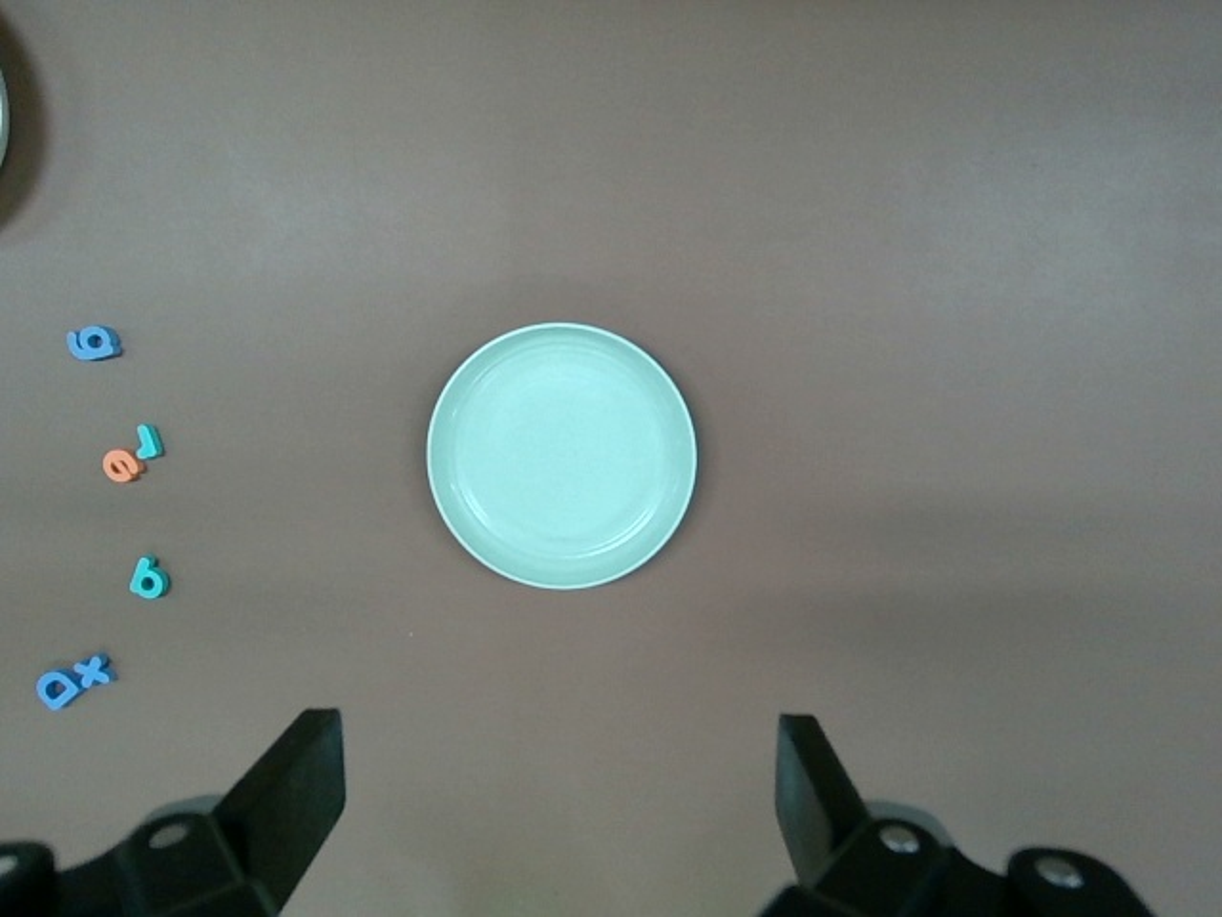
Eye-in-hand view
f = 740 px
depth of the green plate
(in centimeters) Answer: ~56.2 centimeters
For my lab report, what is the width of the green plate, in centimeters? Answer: ~19.8 centimeters
